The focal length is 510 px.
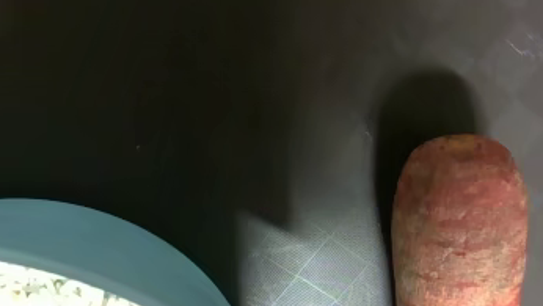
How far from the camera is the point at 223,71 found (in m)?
0.106

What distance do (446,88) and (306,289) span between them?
2.22 inches

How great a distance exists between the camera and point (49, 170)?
107mm

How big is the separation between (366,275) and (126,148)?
0.064 metres

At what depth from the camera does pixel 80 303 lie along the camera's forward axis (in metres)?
0.109

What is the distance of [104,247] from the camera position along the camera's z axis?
0.095 metres

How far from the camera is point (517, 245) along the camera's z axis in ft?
0.324

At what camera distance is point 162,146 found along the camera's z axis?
0.357ft

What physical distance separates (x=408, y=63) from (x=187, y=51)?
4.6cm

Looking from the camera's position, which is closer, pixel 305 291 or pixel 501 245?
pixel 501 245

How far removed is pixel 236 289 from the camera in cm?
12.0

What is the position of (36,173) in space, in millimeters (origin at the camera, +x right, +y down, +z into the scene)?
(-50, 4, 107)

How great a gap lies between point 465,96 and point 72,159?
0.086 meters

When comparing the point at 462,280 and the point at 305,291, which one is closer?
the point at 462,280

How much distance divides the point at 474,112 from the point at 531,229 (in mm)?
35

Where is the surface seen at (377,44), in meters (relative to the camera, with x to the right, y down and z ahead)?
(0.022, -0.022, 0.108)

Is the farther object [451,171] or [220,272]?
[220,272]

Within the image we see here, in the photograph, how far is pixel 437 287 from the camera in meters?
0.100

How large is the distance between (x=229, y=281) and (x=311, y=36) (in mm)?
59

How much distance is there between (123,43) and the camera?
0.102 metres

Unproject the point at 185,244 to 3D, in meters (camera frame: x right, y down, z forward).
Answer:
(-0.020, 0.021, 0.116)
